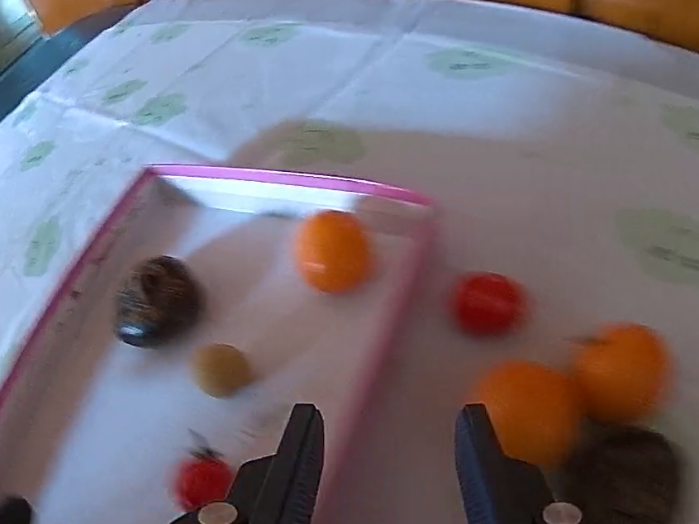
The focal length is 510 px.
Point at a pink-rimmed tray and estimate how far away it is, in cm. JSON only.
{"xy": [400, 302], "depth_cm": 20.2}
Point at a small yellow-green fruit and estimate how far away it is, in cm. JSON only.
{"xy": [220, 369], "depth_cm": 20.7}
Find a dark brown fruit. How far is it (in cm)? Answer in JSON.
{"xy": [156, 302], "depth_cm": 22.1}
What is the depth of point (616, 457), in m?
0.151
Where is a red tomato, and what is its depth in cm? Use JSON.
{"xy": [202, 479], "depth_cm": 17.0}
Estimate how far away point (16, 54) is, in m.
2.937
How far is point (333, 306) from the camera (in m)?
0.229
